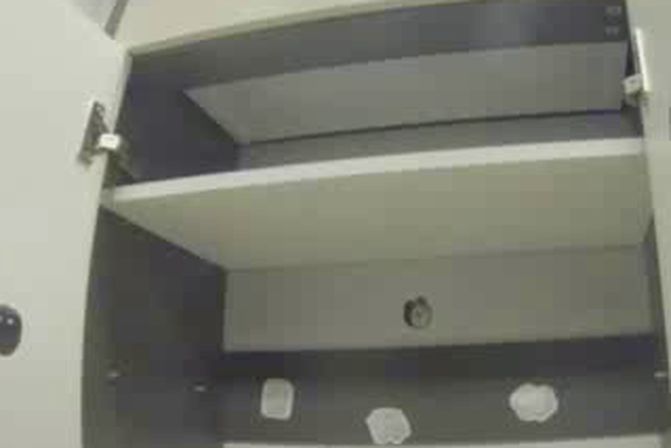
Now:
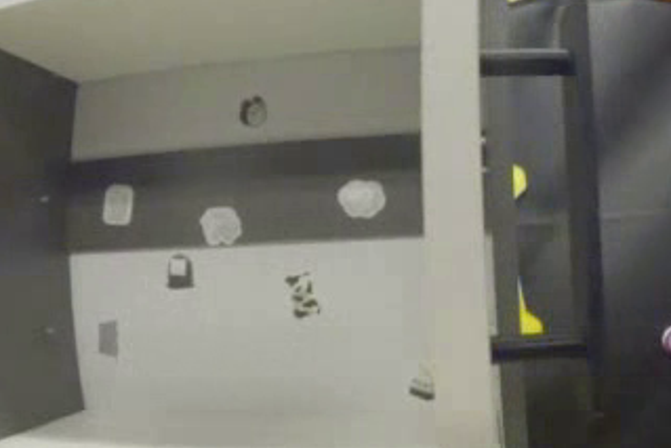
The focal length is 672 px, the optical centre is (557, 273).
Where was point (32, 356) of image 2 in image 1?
out of view
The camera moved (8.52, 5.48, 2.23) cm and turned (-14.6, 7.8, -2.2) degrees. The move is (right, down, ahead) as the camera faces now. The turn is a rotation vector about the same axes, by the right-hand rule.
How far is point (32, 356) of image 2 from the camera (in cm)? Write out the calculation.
In image 1: out of view, so can't triangulate
Estimated depth: about 55.0 cm
